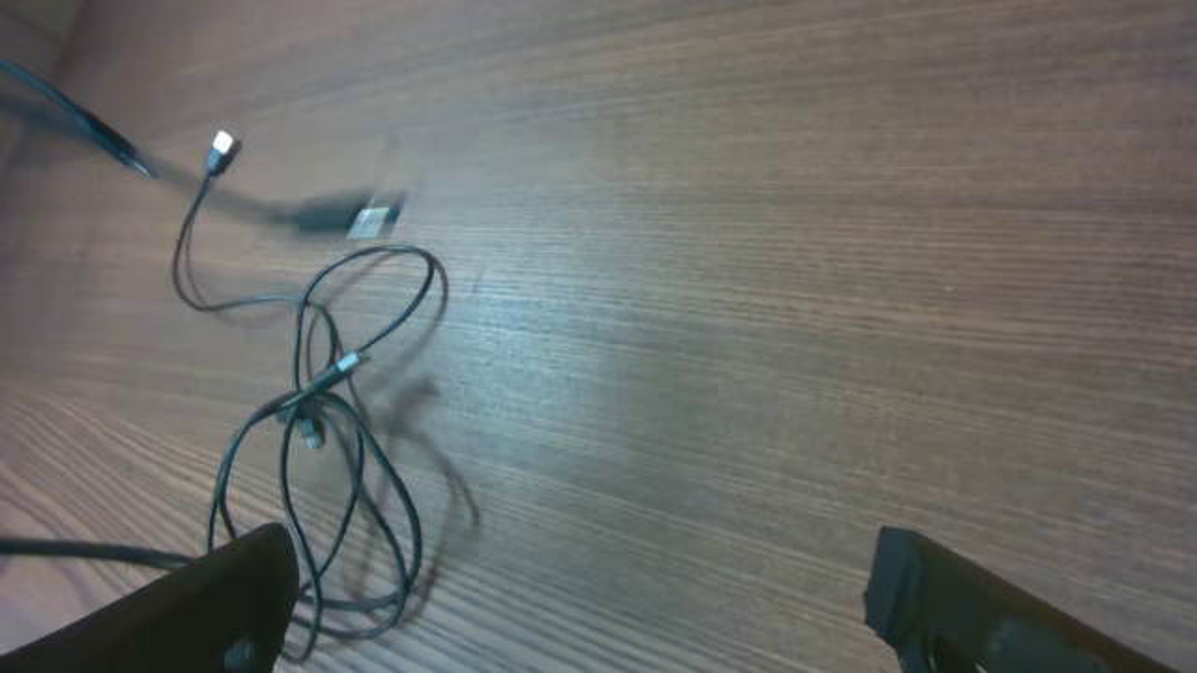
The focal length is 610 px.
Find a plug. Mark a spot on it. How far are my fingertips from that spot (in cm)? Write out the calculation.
Where the fingertips would meet: pixel (591, 558), depth ≈ 9.5 cm
Plug: pixel (227, 146), depth ≈ 47.6 cm
Ahead = object depth - fingertip depth = 47.6 - 9.5 = 38.1 cm
Right of the fingertips ≈ -28.9 cm
Down from the fingertips ≈ -18.4 cm
Straight-line distance = √(ahead² + right² + down²) = √(38.1² + (-28.9)² + (-18.4)²) = 51.2 cm
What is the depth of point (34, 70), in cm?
70.2
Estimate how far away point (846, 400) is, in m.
0.222
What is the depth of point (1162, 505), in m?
0.175
